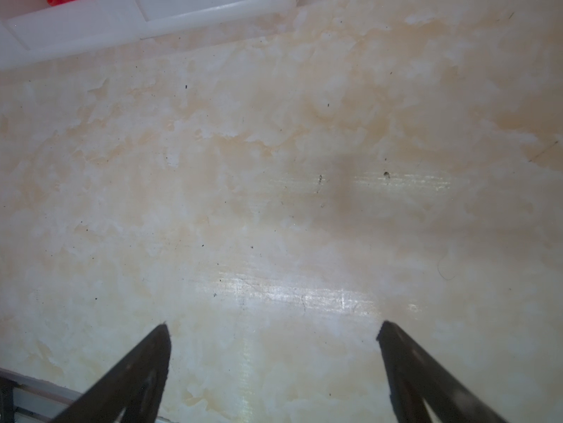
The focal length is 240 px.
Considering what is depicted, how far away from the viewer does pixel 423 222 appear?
0.542 ft

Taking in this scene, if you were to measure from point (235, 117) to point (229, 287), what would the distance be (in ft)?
0.434

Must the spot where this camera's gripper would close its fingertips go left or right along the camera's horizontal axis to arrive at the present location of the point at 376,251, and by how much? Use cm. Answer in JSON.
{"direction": "right", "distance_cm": 7.2}

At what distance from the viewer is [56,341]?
260 millimetres

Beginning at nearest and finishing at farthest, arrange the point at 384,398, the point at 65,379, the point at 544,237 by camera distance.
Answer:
the point at 544,237
the point at 384,398
the point at 65,379

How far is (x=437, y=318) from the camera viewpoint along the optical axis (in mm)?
170

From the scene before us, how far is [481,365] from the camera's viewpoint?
16.7 centimetres

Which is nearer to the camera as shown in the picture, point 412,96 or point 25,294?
point 412,96

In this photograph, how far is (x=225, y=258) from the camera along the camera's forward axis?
20.2 centimetres

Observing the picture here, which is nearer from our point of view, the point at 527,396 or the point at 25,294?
the point at 527,396

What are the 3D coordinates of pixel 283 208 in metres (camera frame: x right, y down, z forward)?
(0.001, -0.003, 0.186)

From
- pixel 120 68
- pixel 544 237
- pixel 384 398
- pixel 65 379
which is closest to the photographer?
pixel 544 237

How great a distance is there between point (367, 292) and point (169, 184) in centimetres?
18.3

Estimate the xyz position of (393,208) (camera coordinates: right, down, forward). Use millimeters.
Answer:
(78, -2, 169)

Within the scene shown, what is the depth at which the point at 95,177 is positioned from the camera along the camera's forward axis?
22.6 cm

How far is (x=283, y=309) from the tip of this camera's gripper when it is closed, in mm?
102

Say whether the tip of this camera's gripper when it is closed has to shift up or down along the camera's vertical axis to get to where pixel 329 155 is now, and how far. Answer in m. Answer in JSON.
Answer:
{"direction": "up", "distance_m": 0.086}

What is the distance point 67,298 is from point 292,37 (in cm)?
32.6

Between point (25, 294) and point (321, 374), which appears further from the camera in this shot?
point (25, 294)

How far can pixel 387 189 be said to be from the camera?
0.168 meters

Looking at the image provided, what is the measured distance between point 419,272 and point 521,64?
134 mm

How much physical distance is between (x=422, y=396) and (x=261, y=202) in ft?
0.467

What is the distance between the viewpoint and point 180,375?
225mm

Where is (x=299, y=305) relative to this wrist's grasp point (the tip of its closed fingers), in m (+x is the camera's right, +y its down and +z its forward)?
(0.018, 0.023, 0.095)

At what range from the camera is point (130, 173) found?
21.6 cm

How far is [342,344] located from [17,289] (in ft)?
1.185

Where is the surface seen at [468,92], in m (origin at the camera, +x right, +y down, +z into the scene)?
(0.118, -0.071, 0.151)
